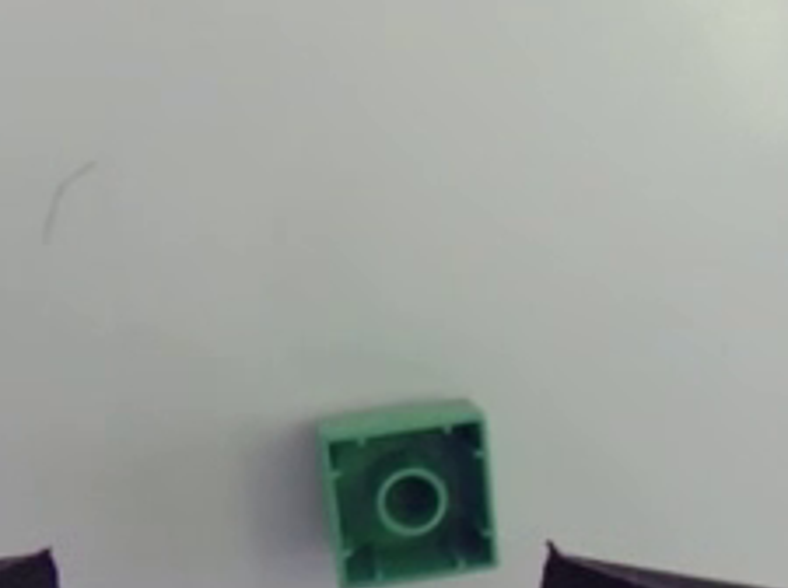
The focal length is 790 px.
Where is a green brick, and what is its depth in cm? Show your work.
Location: (404, 456)
Edges: (398, 406), (417, 580)
Apparent span = √((417 - 398)² + (580 - 406)²) = 175 px
Actual span ≈ 3.6 cm
Depth = focal length × actual span / apparent span = 790 × 3.6 / 175 = 16.3 cm
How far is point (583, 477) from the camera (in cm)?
16.7
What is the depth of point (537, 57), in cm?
15.6
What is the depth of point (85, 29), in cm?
15.8
